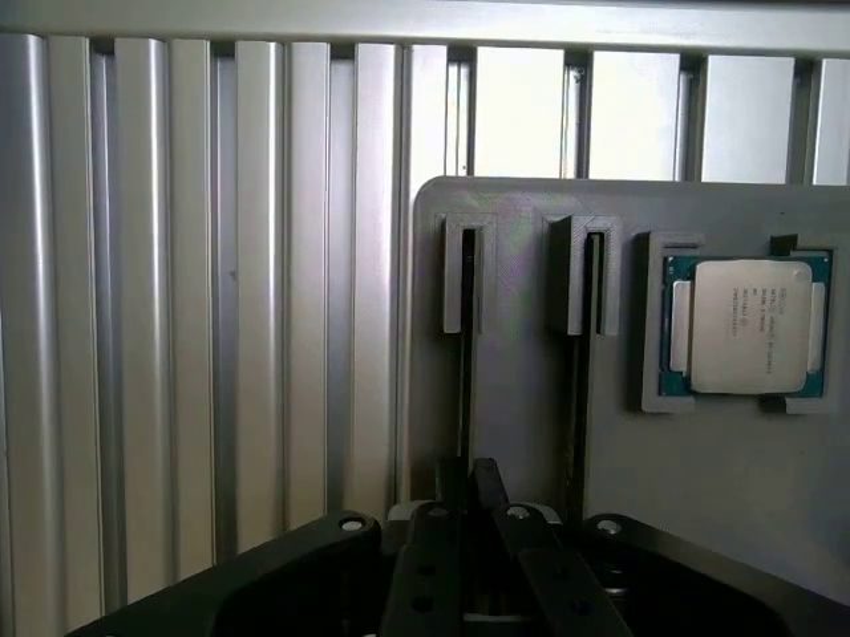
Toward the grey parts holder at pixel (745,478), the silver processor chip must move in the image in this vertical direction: down.
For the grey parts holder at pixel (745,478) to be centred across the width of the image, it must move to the left.
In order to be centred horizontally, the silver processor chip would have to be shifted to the left.
